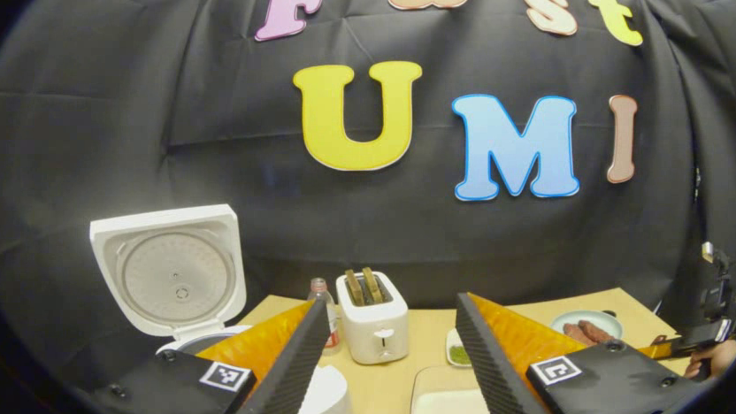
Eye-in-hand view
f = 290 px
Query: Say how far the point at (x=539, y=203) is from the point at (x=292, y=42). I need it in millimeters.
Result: 932
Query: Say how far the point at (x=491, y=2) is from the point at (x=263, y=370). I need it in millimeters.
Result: 1012
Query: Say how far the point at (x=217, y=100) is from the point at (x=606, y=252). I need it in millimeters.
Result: 1422
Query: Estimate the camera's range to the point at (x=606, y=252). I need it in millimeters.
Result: 678
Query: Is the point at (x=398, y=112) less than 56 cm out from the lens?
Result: no
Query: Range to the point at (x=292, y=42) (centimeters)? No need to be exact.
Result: 72
